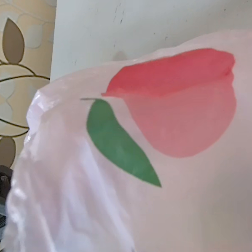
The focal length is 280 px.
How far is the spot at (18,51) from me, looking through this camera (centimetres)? About 80.4 cm.
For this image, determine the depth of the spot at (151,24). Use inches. About 16.5 in.
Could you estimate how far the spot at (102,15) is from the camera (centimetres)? About 53.1 cm.
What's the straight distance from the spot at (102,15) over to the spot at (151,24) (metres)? About 0.149 m.
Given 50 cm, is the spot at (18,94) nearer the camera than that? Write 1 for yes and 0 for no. 0
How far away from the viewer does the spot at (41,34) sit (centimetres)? About 83.4 cm.
